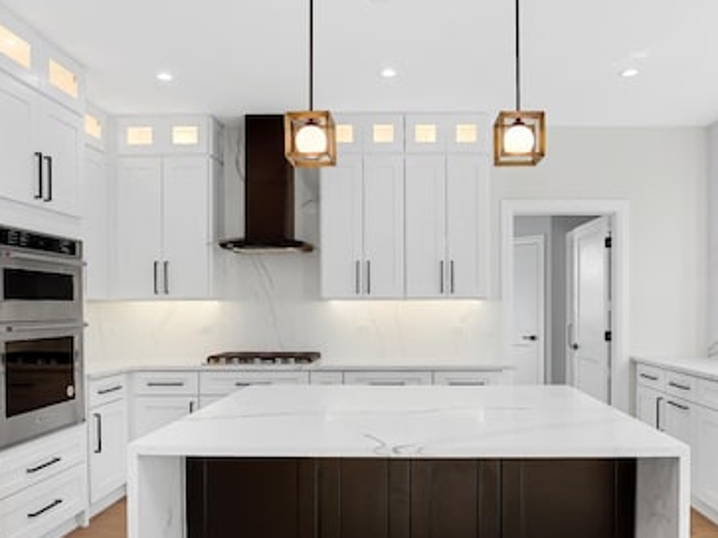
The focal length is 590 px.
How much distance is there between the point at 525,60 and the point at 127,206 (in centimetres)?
299

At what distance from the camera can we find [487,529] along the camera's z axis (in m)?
1.96

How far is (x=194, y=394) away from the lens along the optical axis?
425cm

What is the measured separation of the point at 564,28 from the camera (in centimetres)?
303

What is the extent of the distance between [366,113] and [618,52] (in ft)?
5.89

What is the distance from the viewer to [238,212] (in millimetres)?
4824

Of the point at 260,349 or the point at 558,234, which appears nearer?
the point at 260,349

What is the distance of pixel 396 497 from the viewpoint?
2.00 metres

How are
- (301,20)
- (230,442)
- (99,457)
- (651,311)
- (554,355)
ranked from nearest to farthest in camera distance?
1. (230,442)
2. (301,20)
3. (99,457)
4. (651,311)
5. (554,355)

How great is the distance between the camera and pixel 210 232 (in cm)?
451

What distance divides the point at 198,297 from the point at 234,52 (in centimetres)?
185

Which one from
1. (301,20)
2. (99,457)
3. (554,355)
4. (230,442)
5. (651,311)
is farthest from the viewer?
(554,355)

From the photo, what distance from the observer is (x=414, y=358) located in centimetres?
462

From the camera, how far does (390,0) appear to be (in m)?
2.83

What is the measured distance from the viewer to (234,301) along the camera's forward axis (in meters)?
4.82

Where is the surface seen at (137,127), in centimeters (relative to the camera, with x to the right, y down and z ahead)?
(-161, -103, 460)

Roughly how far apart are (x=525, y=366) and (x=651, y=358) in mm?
2304

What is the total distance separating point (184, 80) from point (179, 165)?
80 centimetres

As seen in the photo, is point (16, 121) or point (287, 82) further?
point (287, 82)

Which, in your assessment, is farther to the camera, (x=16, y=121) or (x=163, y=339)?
(x=163, y=339)

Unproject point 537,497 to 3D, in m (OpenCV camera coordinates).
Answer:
(0.61, 0.79, 1.95)

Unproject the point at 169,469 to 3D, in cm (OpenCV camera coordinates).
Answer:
(-63, 67, 200)

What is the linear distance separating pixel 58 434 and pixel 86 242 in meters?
1.44
